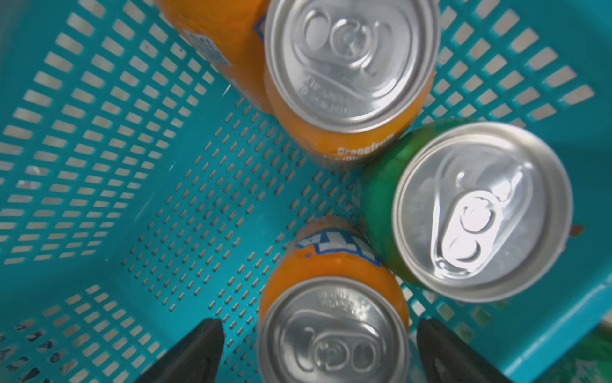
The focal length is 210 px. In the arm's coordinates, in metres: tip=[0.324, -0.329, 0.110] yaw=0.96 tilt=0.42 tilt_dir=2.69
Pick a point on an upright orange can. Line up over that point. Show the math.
Upright orange can: pixel (334, 334)
Where the gripper would land: (313, 324)
Offset right in the image ≈ 0.008 m
Offset up in the image ≈ 0.009 m (as if seen from straight overhead; perspective puts the point's pixel below the landing spot)
Image right, in the arm's axes = (cos(yaw), sin(yaw)) = (cos(0.96), sin(0.96)) = (0.574, 0.819)
Image up, in the arm's axes = (-sin(yaw), cos(yaw)) = (-0.819, 0.574)
Move = offset right × image right + offset up × image up = 0.008 × (0.574, 0.819) + 0.009 × (-0.819, 0.574) = (-0.003, 0.012) m
Target = tip + move = (0.324, -0.329) + (-0.003, 0.012) = (0.321, -0.317) m
Distance to move = √((-0.003)² + 0.012²) = 0.012 m
Already lined up (within 0.02 m)? 0.012 < 0.02, so yes
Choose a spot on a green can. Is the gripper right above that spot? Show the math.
Green can: pixel (480, 212)
Where the gripper would land: (313, 324)
Offset right in the image ≈ 0.054 m
Offset up in the image ≈ 0.049 m
Image right, in the arm's axes = (cos(yaw), sin(yaw)) = (cos(0.96), sin(0.96)) = (0.574, 0.819)
Image up, in the arm's axes = (-sin(yaw), cos(yaw)) = (-0.819, 0.574)
Move = offset right × image right + offset up × image up = 0.054 × (0.574, 0.819) + 0.049 × (-0.819, 0.574) = (-0.009, 0.072) m
Target = tip + move = (0.324, -0.329) + (-0.009, 0.072) = (0.315, -0.257) m
Distance to move = √((-0.009)² + 0.072²) = 0.073 m
Lined up (within 0.02 m)? 0.073 ≥ 0.02, so no
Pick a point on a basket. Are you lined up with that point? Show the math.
Basket: pixel (83, 132)
Where the gripper would land: (313, 324)
Offset right in the image ≈ -0.142 m
Offset up in the image ≈ 0.088 m
Image right, in the arm's axes = (cos(yaw), sin(yaw)) = (cos(0.96), sin(0.96)) = (0.574, 0.819)
Image up, in the arm's axes = (-sin(yaw), cos(yaw)) = (-0.819, 0.574)
Move = offset right × image right + offset up × image up = -0.142 × (0.574, 0.819) + 0.088 × (-0.819, 0.574) = (-0.154, -0.066) m
Target = tip + move = (0.324, -0.329) + (-0.154, -0.066) = (0.170, -0.395) m
Distance to move = √((-0.154)² + (-0.066)²) = 0.168 m
Lined up (within 0.02 m)? 0.168 ≥ 0.02, so no
